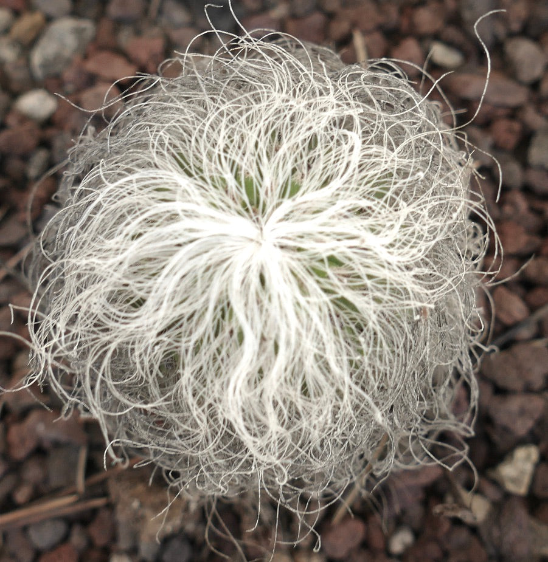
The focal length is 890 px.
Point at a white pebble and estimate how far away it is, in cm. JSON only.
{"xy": [36, 104], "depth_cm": 28.1}
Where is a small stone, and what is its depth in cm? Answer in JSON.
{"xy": [494, 89], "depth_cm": 27.8}
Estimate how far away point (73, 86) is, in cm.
28.0
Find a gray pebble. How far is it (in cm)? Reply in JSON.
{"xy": [60, 45], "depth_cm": 28.2}
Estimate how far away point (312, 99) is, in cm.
21.6
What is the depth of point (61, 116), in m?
0.279
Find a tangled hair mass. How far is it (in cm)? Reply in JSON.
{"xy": [266, 275], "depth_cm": 20.4}
